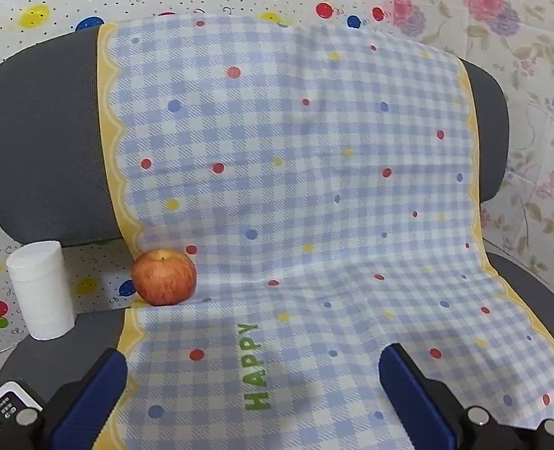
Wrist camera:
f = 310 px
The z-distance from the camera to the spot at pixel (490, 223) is 0.64 metres.
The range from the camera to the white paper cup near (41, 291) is 0.27 metres.
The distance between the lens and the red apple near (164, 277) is 0.34 metres.
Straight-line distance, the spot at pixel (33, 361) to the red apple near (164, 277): 0.19 metres.
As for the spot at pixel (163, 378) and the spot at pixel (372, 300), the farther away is the spot at pixel (372, 300).
